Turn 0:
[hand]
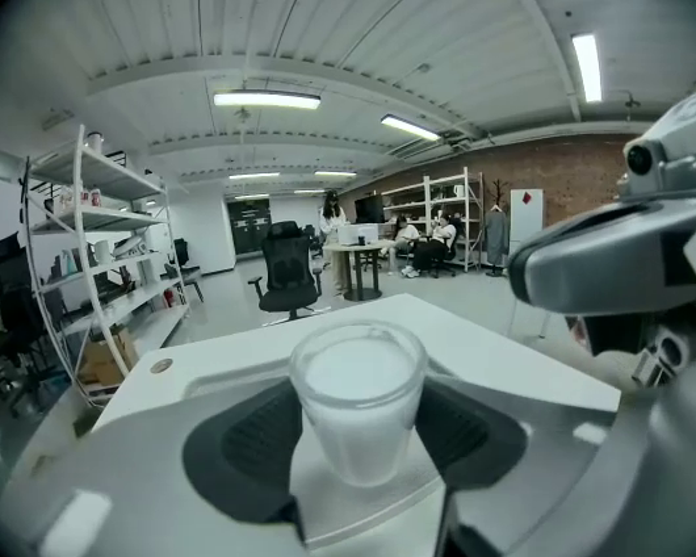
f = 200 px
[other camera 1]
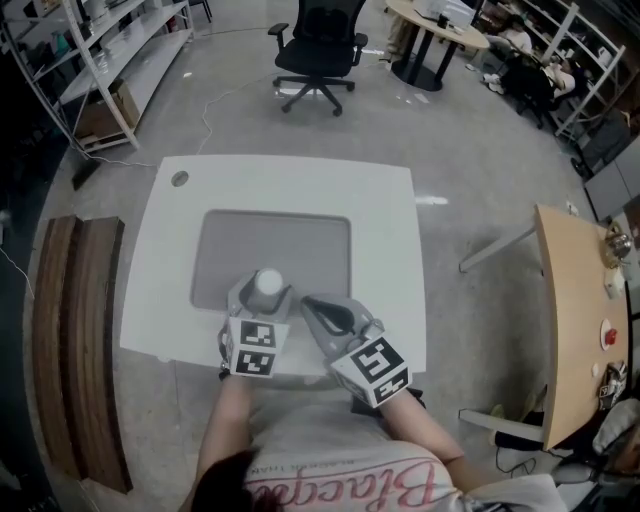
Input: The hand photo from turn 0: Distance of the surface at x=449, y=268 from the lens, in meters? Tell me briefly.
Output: I'd say 2.66 metres.
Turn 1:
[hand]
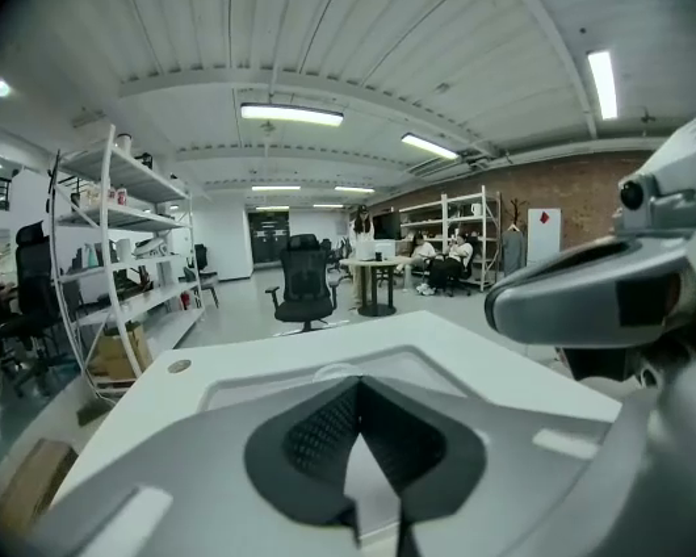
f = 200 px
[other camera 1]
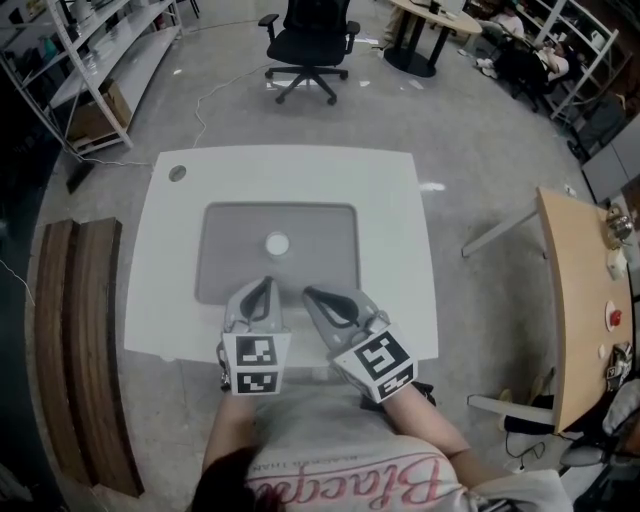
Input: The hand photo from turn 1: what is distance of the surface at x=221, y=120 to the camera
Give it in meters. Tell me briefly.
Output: 1.62 metres, roughly.
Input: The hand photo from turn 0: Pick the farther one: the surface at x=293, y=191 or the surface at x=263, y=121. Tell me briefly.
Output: The farther one is the surface at x=293, y=191.
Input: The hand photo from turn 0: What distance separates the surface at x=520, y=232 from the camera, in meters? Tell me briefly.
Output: Around 1.82 metres.
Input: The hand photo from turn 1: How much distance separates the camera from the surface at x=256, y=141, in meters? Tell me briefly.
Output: The depth is 2.22 metres.
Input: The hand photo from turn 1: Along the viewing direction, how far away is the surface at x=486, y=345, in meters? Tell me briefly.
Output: Around 0.27 metres.
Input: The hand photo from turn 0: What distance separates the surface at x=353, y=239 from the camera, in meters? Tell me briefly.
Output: Approximately 1.79 metres.
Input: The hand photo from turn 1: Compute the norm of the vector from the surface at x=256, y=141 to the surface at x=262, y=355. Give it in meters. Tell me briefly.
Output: Looks like 2.92 metres.
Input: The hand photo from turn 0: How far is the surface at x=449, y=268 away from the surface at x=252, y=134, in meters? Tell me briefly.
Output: Somewhere around 3.34 metres.
